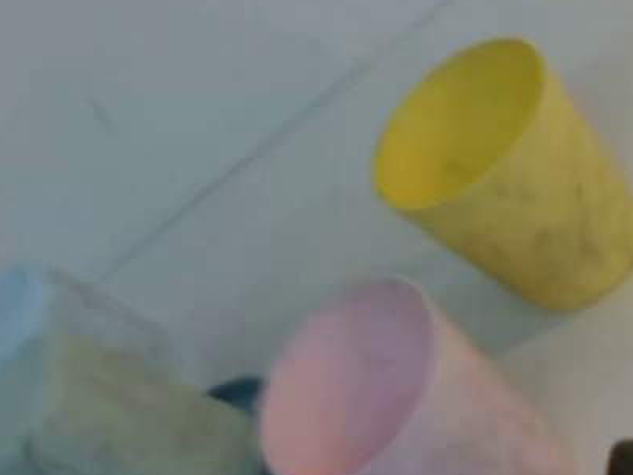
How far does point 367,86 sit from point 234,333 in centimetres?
18.3

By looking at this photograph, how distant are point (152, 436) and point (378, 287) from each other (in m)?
0.096

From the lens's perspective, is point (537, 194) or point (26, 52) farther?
point (26, 52)

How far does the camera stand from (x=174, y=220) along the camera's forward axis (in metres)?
0.693

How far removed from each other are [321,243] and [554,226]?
21.3cm

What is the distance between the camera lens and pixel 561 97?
13.14 inches

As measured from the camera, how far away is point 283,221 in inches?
22.89

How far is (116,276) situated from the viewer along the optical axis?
70.2cm

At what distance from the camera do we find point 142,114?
0.645 meters

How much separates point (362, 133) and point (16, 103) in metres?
0.235

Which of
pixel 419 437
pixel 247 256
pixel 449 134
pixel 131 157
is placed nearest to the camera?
pixel 419 437

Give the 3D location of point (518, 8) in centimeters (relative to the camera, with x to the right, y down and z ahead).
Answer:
(11.1, -12.6, 53.5)

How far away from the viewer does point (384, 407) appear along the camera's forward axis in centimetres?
35.6

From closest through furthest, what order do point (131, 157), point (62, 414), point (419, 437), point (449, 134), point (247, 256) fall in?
point (419, 437) < point (62, 414) < point (449, 134) < point (247, 256) < point (131, 157)

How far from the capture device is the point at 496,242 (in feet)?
1.128

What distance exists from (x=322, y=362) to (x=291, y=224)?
0.234 meters

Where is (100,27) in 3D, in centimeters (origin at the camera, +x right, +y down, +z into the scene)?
(-13.6, -13.2, 60.4)

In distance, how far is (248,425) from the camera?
14.89 inches

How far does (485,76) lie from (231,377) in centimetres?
23.0

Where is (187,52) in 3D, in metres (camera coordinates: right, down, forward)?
(-0.084, -0.119, 0.620)

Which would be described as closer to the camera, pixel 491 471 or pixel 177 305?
pixel 491 471

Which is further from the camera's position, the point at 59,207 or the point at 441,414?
the point at 59,207

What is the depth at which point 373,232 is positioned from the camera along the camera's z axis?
0.511 m
